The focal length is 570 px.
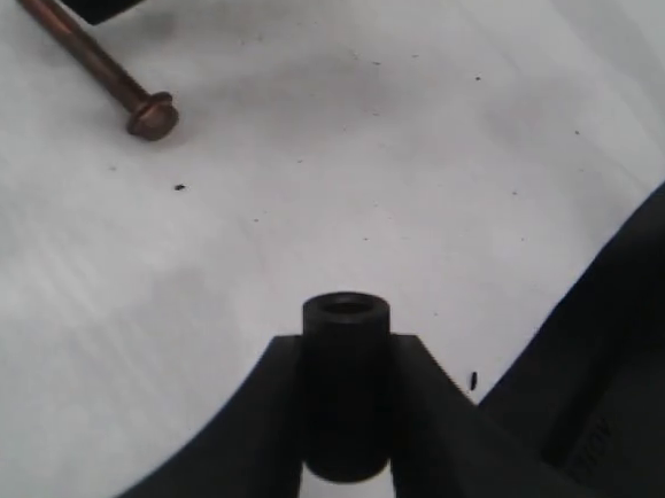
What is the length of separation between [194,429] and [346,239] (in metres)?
0.097

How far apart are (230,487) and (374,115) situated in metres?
0.233

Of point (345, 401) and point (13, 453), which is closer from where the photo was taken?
point (345, 401)

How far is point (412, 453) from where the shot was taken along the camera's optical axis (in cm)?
9.1

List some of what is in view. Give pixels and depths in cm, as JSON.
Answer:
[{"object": "black sleeve", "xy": [347, 409], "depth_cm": 10.6}]

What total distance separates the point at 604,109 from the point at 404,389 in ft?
1.267

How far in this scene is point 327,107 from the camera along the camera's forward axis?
26.3 cm

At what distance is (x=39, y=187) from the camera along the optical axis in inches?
7.14

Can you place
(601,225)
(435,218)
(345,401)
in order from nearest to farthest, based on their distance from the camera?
(345,401) → (435,218) → (601,225)

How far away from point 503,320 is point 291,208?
116 mm

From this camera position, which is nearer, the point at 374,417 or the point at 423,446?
the point at 423,446

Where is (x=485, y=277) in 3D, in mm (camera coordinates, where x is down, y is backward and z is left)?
(13, -273, -73)

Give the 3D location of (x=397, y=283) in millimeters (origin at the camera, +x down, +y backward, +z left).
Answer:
(15, -242, -28)

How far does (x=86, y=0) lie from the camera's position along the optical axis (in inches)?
6.21

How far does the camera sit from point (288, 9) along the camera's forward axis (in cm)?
27.7

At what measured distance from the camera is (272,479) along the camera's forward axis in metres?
0.075

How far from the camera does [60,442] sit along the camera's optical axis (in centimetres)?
15.8

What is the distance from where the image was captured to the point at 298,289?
216mm
